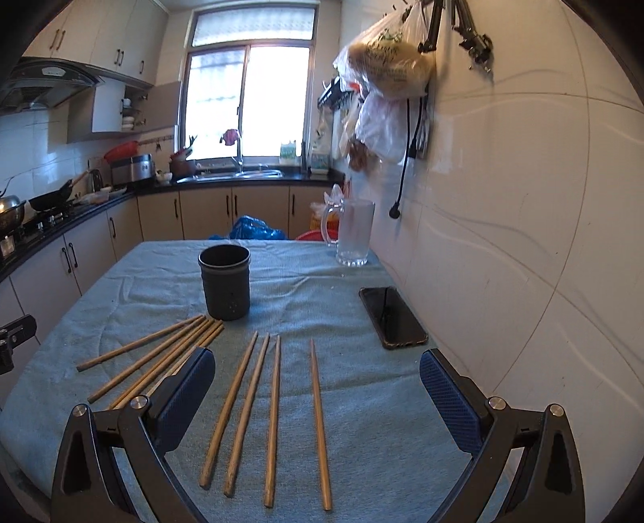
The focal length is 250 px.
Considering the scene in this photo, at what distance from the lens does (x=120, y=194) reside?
3.759 feet

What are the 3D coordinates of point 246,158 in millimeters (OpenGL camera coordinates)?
(-596, 1009, -1853)

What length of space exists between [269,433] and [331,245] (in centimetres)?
47.2

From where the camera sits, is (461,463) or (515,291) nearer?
(461,463)

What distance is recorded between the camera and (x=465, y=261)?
45.5cm

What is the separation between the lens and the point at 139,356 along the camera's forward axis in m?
0.28

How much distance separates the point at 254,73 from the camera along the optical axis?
1.52m

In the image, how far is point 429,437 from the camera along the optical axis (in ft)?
0.70

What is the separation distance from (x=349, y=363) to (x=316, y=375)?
5.1 centimetres

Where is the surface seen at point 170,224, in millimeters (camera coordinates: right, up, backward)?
(-1006, 364, -1449)

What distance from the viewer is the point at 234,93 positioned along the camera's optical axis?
159.0cm

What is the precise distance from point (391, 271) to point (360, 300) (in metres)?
0.42

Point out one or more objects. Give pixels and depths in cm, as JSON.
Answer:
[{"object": "pale teal cloth", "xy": [378, 423], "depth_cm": 23.6}, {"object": "blue-green cloth", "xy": [362, 402], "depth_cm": 26.3}, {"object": "phone", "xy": [393, 318], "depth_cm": 40.1}, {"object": "dark upright cup", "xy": [226, 282], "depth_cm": 33.9}]

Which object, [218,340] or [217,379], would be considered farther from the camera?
[218,340]

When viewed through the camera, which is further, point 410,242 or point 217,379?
point 410,242

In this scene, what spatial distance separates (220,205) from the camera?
145.0 cm

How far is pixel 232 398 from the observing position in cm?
25.0

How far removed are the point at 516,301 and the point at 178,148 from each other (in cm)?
237.4
